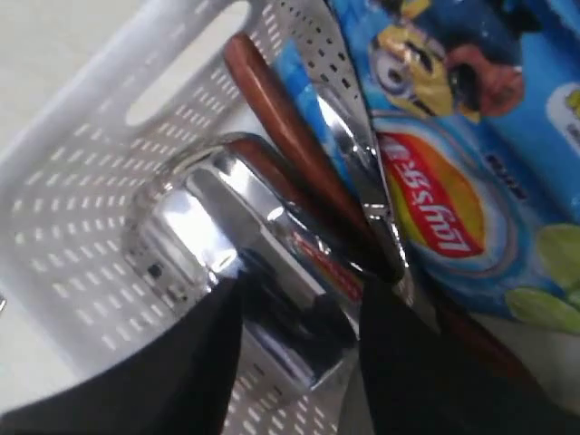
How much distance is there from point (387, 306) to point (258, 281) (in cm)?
3.9

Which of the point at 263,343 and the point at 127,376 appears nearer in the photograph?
the point at 127,376

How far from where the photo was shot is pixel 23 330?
0.21m

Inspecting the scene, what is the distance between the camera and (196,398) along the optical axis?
2.84 inches

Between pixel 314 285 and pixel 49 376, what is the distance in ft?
0.50

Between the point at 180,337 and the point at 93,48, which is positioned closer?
the point at 180,337

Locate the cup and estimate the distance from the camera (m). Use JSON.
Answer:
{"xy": [246, 236], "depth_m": 0.124}

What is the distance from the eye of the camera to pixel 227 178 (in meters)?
0.12

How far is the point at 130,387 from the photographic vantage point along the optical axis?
0.216 ft

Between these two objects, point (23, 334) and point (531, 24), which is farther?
point (23, 334)

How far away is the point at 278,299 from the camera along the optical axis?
0.409 ft

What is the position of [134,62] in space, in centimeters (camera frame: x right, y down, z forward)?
(-3.9, -3.5, 11.4)

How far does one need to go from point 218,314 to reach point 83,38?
0.528ft

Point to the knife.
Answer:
(358, 172)

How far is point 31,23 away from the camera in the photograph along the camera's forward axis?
201 mm

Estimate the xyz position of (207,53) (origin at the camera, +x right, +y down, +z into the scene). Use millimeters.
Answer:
(-36, -64, 196)

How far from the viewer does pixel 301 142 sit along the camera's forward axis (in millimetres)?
128

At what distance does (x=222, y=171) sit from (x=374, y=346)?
0.06m

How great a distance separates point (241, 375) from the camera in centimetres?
13.5
